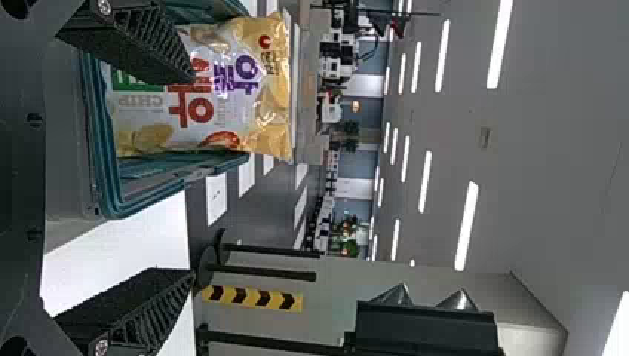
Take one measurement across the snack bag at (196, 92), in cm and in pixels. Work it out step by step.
True size ≈ 14.6 cm
Endpoints: (194, 25), (198, 149)
Apparent size = √((198 - 194)² + (149 - 25)²) = 124 px
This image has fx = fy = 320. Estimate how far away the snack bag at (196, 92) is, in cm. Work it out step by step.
Depth = focal length · true size / apparent size = 320 · 14.6 / 124 = 37.7 cm
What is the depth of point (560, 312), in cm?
234.2
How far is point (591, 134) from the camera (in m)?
2.179
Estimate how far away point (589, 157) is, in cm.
218.1
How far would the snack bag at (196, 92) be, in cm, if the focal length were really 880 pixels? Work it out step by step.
Depth = focal length · true size / apparent size = 880 · 14.6 / 124 = 103.6 cm
